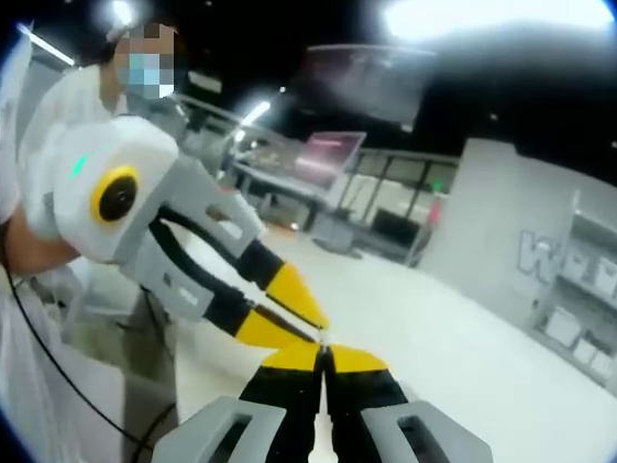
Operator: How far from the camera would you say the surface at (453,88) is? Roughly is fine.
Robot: 191 centimetres
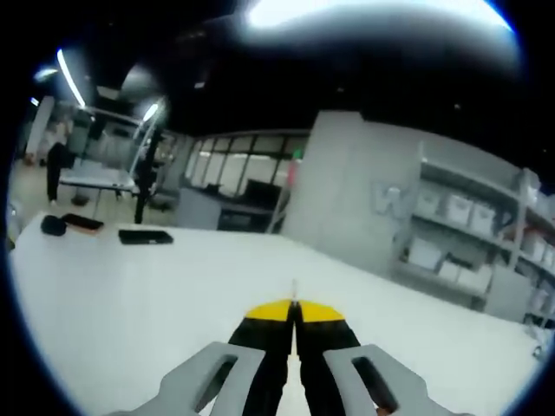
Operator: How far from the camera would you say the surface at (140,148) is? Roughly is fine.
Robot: 36 centimetres
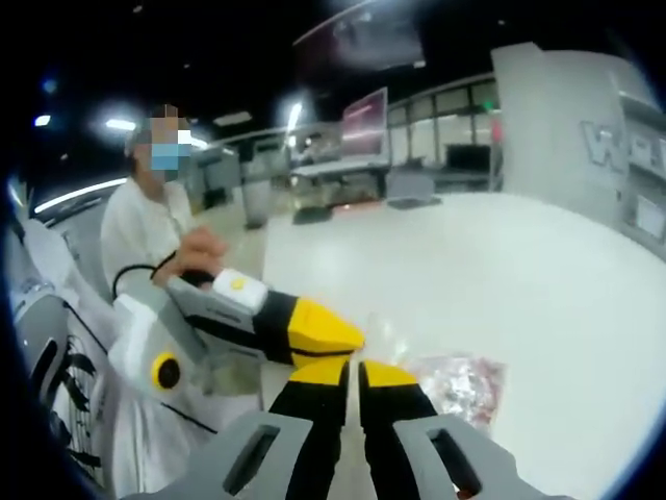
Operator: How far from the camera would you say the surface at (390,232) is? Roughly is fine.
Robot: 41 centimetres
